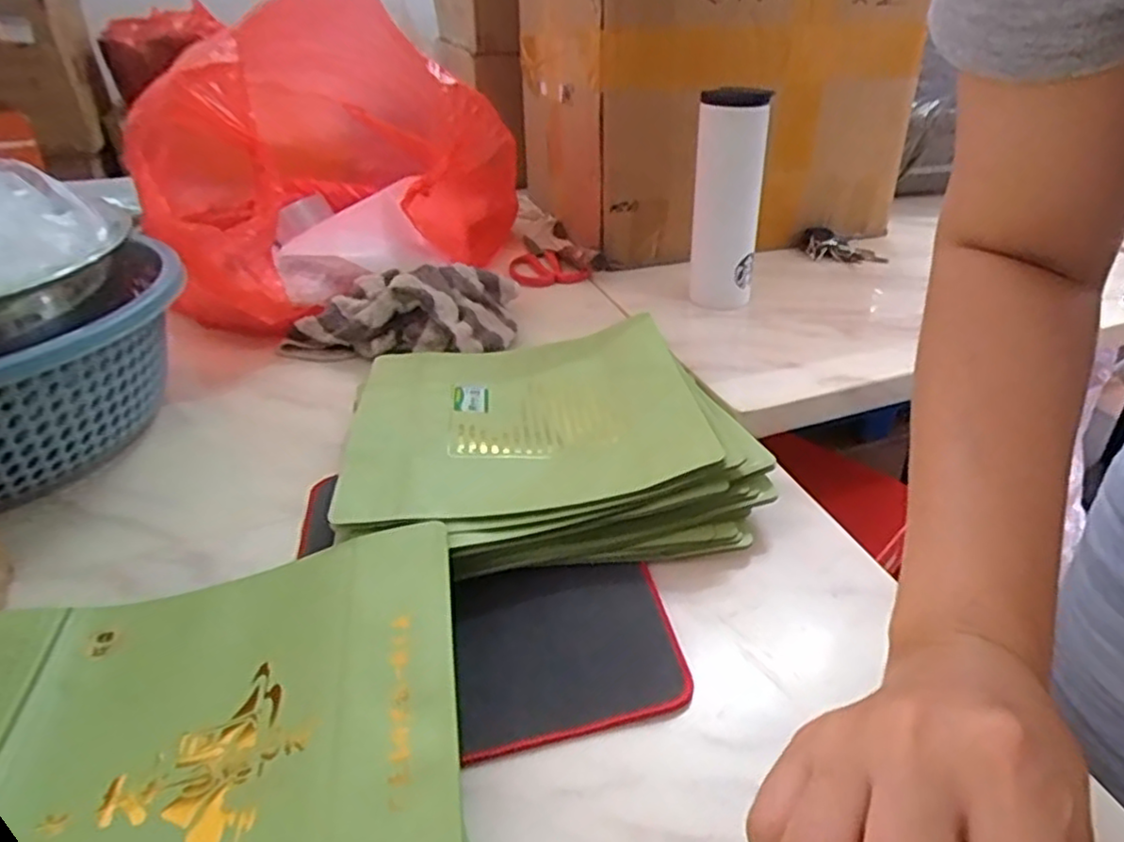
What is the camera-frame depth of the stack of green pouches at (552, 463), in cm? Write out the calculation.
Edge pixels: (331, 497), (775, 460)
Actual span parallel to the image plane ≈ 32.5 cm
Apparent span = sqrt((775 - 331)^2 + (497 - 460)^2) = 446 px
Focal length ≈ 700 px
Depth = focal length * actual span / apparent span = 700 * 32.5 / 446 = 51.0 cm
